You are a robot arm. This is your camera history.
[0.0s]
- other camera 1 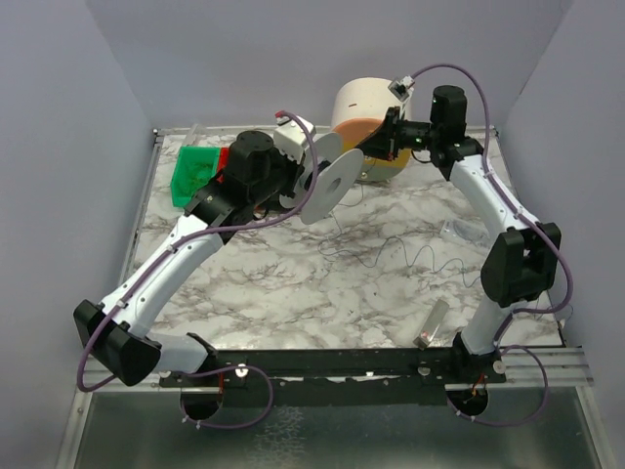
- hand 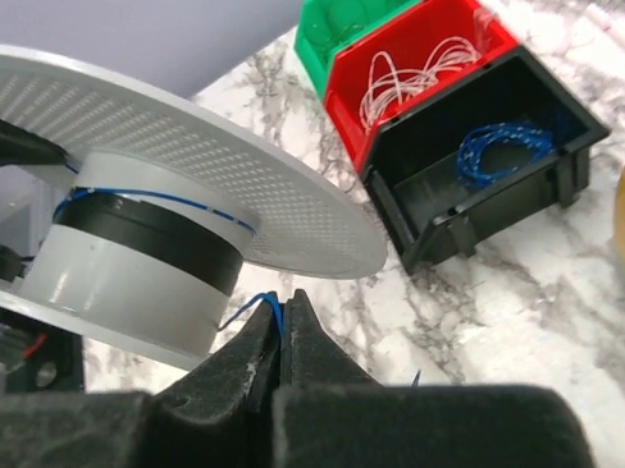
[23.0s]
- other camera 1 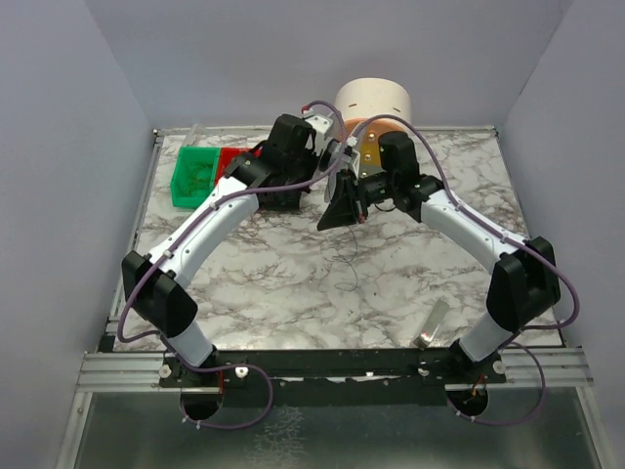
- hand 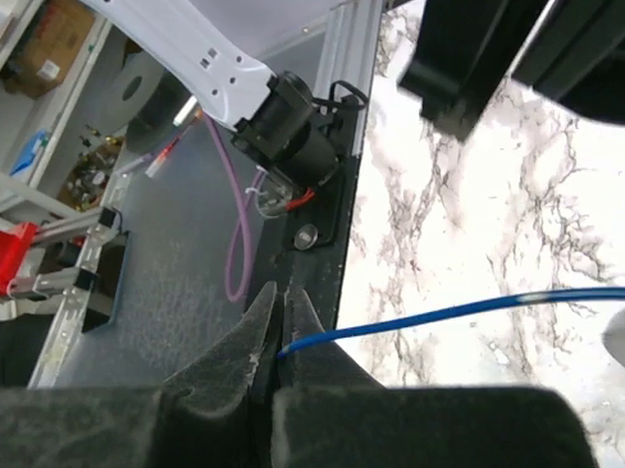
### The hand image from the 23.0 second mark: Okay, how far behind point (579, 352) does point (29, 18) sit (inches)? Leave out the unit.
67

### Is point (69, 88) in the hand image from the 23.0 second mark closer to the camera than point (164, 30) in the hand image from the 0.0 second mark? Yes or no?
No.

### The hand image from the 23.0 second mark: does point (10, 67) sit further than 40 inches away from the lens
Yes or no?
Yes.

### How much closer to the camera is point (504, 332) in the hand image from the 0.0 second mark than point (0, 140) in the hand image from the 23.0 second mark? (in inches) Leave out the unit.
73

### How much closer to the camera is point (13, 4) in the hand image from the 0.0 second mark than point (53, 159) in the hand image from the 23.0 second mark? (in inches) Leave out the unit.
64

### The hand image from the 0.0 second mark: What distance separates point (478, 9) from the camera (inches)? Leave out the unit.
18

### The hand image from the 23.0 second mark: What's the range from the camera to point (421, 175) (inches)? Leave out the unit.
19

